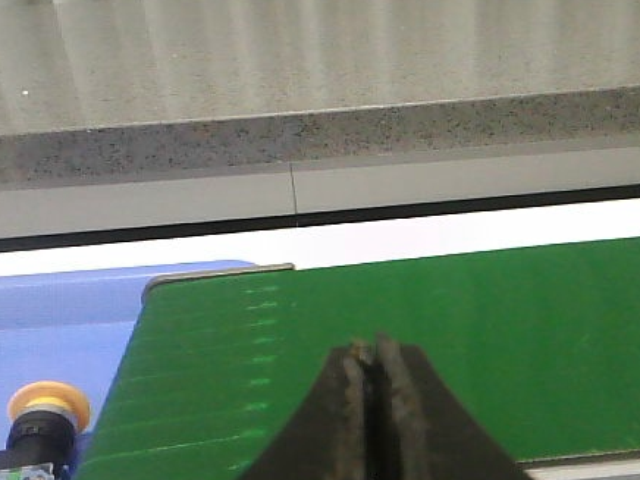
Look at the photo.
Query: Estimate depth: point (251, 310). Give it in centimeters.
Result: 35.2 centimeters
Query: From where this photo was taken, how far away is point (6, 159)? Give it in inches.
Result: 21.8 inches
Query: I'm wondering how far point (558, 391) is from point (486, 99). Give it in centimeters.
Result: 30.1 centimeters
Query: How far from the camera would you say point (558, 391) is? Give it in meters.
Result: 0.276 meters
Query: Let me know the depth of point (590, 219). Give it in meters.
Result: 0.535 meters
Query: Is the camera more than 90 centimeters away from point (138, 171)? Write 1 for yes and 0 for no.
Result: 0
